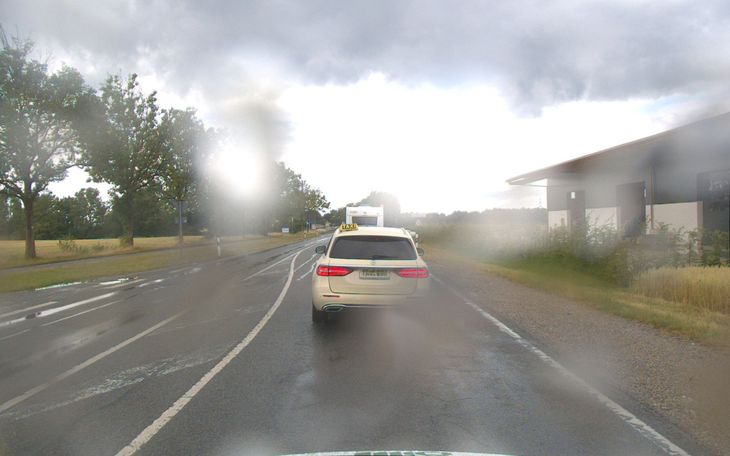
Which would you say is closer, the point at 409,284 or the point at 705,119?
the point at 409,284

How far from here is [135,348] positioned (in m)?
7.67

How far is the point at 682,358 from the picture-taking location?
25.1ft

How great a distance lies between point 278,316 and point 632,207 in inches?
2885

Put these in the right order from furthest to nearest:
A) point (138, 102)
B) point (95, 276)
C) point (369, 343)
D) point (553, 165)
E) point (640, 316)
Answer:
point (553, 165) → point (138, 102) → point (95, 276) → point (640, 316) → point (369, 343)

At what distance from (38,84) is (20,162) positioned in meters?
7.18

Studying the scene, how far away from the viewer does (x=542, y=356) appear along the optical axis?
7.24m

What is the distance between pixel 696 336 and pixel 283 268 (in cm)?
1473

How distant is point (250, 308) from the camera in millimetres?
11306

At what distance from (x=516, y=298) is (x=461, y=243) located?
3466 centimetres

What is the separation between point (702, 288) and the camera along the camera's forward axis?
13527 millimetres

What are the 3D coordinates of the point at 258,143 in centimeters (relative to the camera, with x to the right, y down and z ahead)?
(-1329, -906, 7247)

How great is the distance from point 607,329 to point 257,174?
68.0 meters

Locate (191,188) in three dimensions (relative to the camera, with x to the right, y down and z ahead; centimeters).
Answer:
(-1676, -321, 5723)

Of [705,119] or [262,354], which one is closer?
[262,354]

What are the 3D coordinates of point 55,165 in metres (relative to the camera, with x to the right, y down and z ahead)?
(-17.20, -3.06, 33.46)

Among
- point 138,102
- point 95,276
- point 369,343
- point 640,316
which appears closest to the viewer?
point 369,343

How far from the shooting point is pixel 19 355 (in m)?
7.71

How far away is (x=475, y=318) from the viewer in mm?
10053

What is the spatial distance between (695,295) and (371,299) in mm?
9161

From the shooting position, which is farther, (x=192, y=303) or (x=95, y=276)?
(x=95, y=276)

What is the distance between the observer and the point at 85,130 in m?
30.7

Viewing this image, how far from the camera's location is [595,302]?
13551mm
